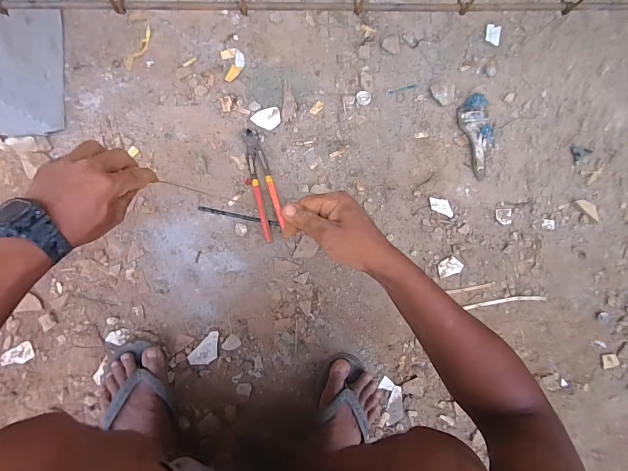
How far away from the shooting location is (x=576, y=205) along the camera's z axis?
27.96 inches

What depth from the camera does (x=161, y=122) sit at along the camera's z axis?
672 mm

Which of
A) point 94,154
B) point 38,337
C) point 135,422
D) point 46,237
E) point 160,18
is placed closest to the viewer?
point 46,237

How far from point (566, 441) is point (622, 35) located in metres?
0.861

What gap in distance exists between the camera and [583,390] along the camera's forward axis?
0.670 meters

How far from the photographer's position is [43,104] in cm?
60.1

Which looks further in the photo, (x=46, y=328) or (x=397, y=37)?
(x=397, y=37)

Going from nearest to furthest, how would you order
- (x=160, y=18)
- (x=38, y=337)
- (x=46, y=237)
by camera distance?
1. (x=46, y=237)
2. (x=38, y=337)
3. (x=160, y=18)

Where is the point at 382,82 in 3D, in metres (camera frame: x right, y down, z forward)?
(0.142, -0.315, 0.717)

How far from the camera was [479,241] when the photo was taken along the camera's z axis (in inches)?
27.71

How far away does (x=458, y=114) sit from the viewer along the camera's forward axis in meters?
0.715

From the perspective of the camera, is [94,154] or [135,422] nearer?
[94,154]

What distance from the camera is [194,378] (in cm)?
63.1

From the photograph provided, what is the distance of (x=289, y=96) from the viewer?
0.684 meters

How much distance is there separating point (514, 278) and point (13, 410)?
36.99 inches

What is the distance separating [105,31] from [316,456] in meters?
0.870

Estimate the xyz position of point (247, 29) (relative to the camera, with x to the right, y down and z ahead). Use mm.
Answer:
(-132, -410, 704)

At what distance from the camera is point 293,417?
0.628 metres

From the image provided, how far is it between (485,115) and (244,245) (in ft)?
1.799

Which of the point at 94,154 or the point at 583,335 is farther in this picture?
the point at 583,335

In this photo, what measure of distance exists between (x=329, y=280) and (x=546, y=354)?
17.84 inches

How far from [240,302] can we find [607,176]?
79.5 centimetres

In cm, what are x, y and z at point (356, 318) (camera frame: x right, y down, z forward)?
(8.3, 16.0, 66.8)
